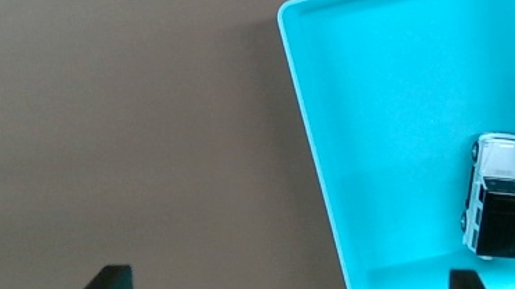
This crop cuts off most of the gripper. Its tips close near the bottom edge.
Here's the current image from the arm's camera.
Prompt: How far are the tips of the gripper jaws from the cyan plastic bin located at (418, 61) in cm?
Response: About 42.8 cm

